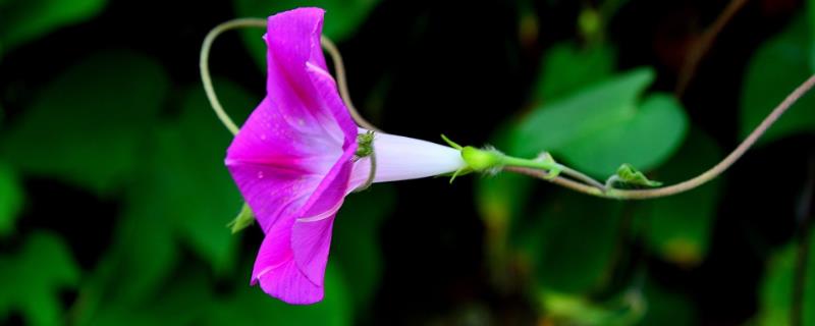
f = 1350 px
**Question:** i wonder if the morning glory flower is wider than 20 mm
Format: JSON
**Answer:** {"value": true}

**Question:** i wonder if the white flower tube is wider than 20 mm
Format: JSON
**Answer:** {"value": false}

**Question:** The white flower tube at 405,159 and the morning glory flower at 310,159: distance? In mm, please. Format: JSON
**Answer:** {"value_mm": 21}

